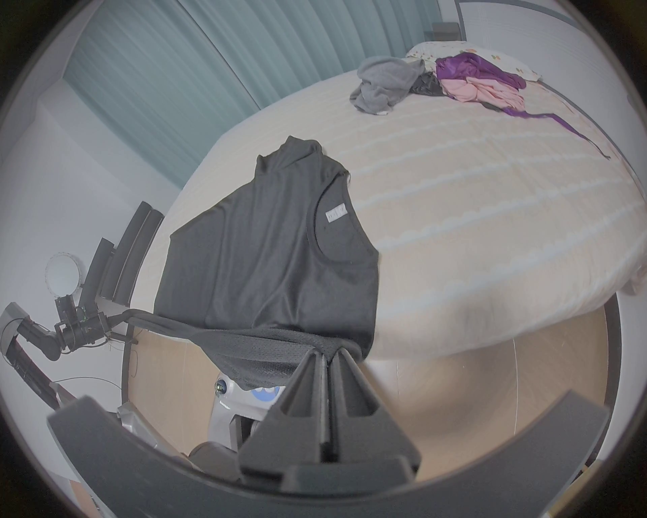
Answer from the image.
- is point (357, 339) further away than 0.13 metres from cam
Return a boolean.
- true
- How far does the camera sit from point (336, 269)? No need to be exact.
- 21 centimetres
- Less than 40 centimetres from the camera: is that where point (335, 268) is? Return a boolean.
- true
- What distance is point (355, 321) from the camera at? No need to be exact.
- 18 centimetres
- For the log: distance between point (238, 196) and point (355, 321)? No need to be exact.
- 41 centimetres
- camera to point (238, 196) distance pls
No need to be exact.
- 40 centimetres
